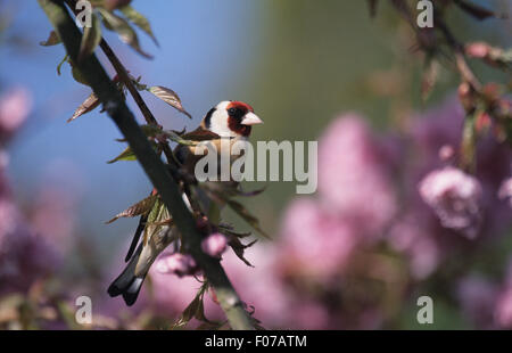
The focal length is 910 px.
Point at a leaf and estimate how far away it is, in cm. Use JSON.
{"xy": [123, 31], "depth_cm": 41.0}
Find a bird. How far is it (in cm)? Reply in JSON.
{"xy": [187, 157], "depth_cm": 48.2}
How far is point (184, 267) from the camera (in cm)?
41.8
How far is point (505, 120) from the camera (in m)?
0.564
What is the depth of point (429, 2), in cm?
56.1
